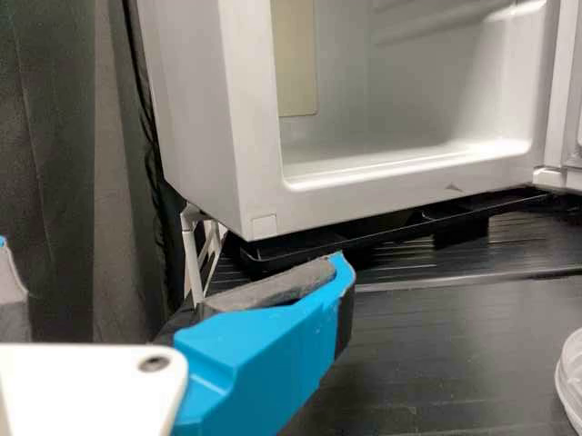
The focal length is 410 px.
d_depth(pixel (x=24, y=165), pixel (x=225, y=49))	37.0 cm
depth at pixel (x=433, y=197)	35.9 cm
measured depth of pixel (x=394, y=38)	54.9 cm
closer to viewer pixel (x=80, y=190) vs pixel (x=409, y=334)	pixel (x=409, y=334)
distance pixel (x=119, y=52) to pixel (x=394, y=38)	53.7 cm
